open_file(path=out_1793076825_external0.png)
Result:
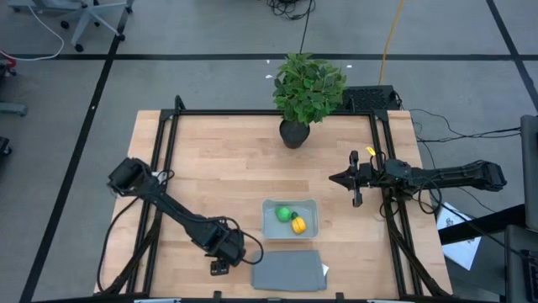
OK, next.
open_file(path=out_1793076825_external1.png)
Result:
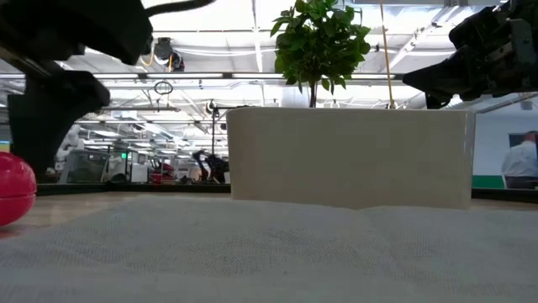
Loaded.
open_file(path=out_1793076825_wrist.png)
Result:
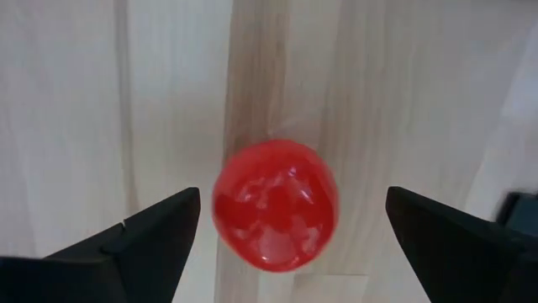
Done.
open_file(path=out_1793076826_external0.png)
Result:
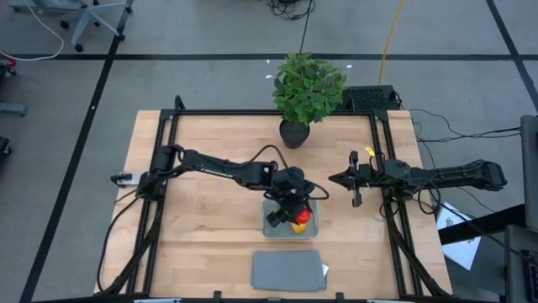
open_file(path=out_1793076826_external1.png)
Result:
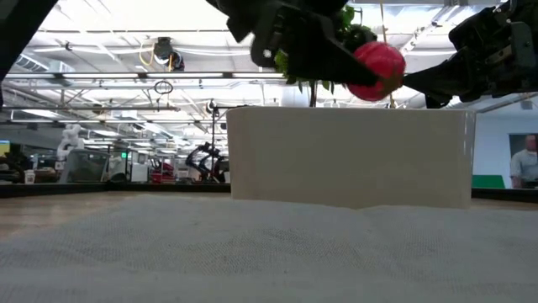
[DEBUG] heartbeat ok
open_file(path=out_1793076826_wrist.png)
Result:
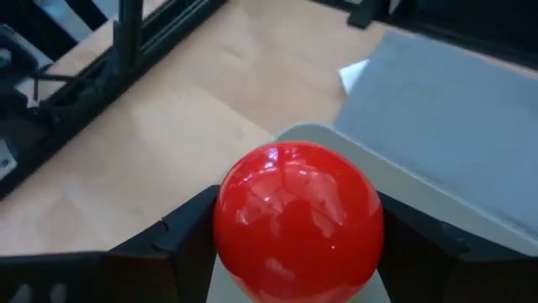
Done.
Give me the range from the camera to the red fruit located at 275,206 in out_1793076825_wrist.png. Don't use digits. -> Four inches.
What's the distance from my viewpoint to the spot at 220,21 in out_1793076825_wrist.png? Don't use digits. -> Four inches.
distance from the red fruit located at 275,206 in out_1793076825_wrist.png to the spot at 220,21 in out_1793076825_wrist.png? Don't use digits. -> Three inches.
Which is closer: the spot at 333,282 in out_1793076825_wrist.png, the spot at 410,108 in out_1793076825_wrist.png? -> The spot at 410,108 in out_1793076825_wrist.png.
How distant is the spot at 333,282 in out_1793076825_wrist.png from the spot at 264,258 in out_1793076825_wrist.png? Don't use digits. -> Three inches.
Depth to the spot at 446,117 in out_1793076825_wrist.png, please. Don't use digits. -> Five inches.
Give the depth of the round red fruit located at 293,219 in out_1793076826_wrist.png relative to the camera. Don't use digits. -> Three inches.
